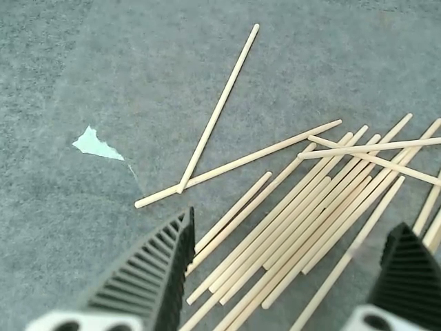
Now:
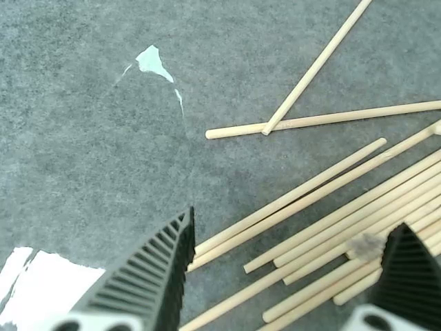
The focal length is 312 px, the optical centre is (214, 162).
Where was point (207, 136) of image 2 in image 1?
[137, 206]
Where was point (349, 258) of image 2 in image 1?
[266, 269]
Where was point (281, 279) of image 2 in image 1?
[218, 301]
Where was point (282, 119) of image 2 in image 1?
[190, 178]
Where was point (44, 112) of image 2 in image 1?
[7, 219]
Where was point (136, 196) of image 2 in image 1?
[91, 269]
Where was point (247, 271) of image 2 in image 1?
[190, 303]
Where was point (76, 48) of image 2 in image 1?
[22, 164]
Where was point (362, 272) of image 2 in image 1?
[280, 278]
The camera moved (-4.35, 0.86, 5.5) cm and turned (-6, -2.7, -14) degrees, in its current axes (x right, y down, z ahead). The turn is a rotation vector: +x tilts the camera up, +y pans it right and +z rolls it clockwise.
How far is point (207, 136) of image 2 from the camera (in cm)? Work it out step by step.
In image 1: (137, 206)
Lens distortion: small
Corrected for the turn = (137, 206) rotated by (6, 2.7, 14) degrees = (148, 155)
Disparity in x = 148 - 207 = -59 px
Pixels from centre = 148 - 214 = -66 px
Depth = (focal length * move right - pixels from centre * move ahead) / disparity = (312 * (-4.35) - (-66) * 5.5) / (-59) = (-1357.2 - (-363)) / (-59) = -994.2 / (-59) = 16.9 cm
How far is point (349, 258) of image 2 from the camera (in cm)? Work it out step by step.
In image 1: (266, 269)
Lens distortion: small
Corrected for the turn = (266, 269) rotated by (6, 2.7, 14) degrees = (256, 245)
Disparity in x = 256 - 349 = -93 px
Pixels from centre = 256 - 214 = 42 px
Depth = (focal length * move right - pixels from centre * move ahead) / disparity = (312 * (-4.35) - 42 * 5.5) / (-93) = (-1357.2 - 231) / (-93) = -1588.2 / (-93) = 17.1 cm
